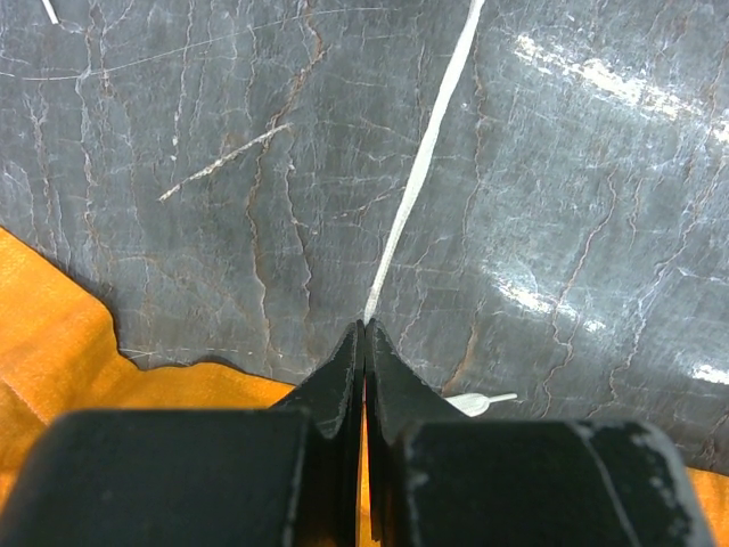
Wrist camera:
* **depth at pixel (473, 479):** 3 centimeters.
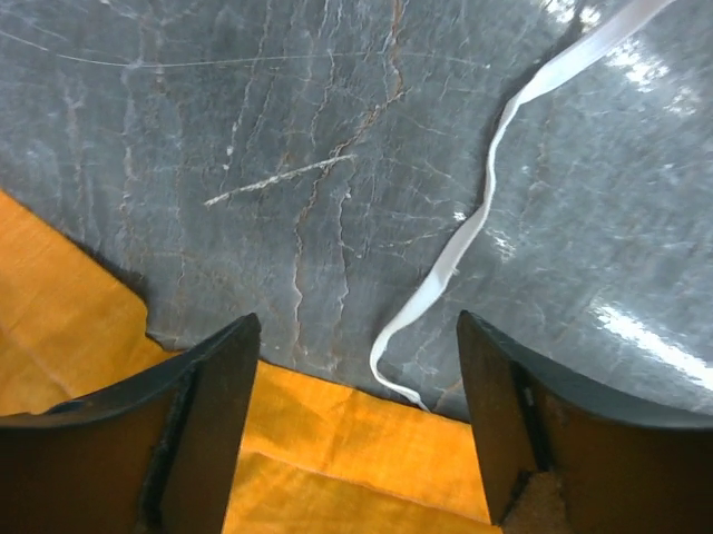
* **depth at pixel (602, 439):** 6 centimeters.
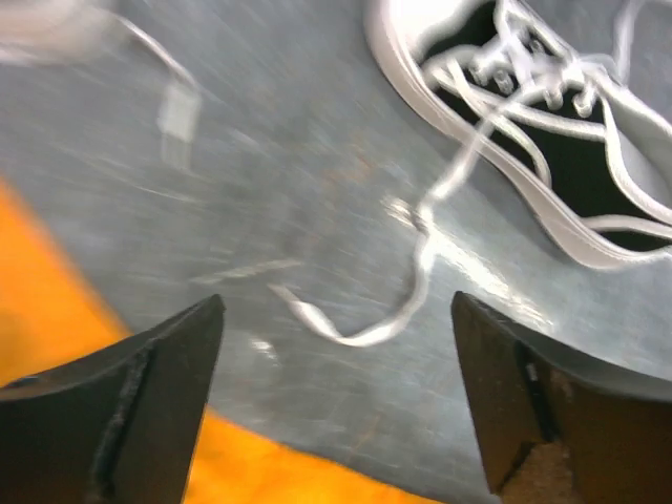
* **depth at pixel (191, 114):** 29 centimeters.
